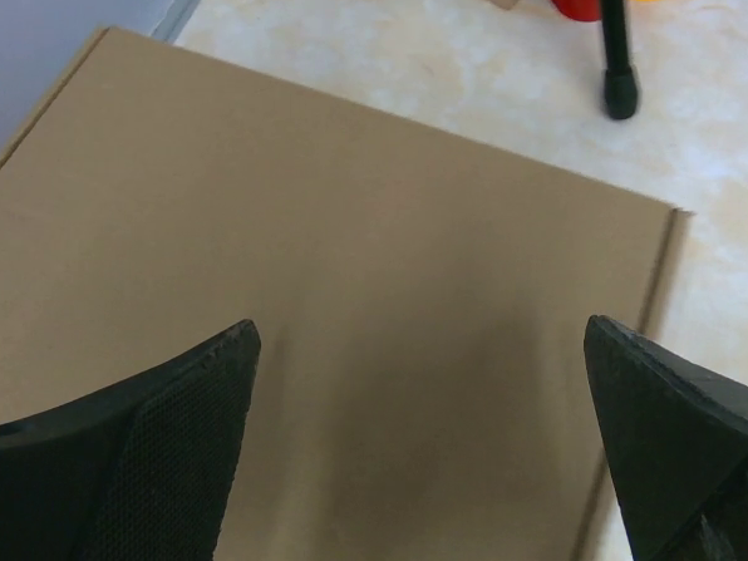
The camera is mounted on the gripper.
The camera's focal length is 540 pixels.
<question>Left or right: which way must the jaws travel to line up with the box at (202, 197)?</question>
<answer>left</answer>
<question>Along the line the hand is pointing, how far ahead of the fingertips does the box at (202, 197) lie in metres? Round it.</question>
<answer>~0.07 m</answer>
